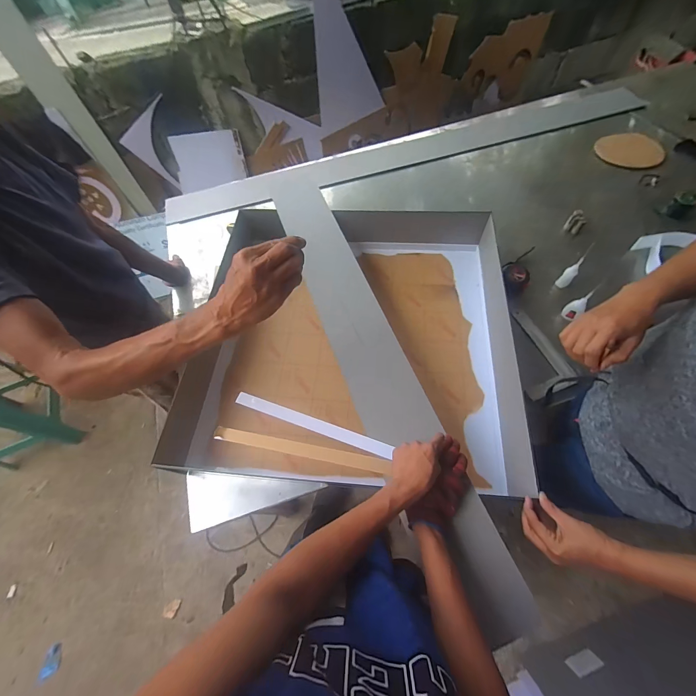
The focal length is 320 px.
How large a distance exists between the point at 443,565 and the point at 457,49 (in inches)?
85.19

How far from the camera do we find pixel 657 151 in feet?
3.653

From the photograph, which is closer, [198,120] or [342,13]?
[342,13]

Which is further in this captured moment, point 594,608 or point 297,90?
point 297,90

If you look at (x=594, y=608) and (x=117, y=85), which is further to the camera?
(x=117, y=85)

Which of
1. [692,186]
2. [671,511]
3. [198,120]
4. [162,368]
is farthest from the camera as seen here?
[198,120]

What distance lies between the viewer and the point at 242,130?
1645 millimetres

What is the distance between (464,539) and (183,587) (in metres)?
1.284

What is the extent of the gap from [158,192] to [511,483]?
209.7cm

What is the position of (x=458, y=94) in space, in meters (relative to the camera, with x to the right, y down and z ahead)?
(0.610, -1.401, 1.784)

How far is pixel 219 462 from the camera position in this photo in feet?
2.607

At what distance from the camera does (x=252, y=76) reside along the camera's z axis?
148.6cm

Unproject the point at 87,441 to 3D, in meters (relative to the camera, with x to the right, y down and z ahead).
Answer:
(-1.232, 0.440, 1.524)

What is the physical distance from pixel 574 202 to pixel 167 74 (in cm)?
170.2

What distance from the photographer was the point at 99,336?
671mm

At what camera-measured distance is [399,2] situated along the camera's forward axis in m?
1.412

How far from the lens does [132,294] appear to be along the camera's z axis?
72.2cm

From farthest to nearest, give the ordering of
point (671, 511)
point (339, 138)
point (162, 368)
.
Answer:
point (339, 138), point (671, 511), point (162, 368)

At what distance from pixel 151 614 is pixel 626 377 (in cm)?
169.9

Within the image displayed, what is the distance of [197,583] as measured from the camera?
128.8 centimetres

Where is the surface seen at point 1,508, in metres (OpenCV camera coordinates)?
(-1.527, 0.708, 1.422)

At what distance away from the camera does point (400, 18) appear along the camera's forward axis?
1.458 metres

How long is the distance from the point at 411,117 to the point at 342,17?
0.572 meters
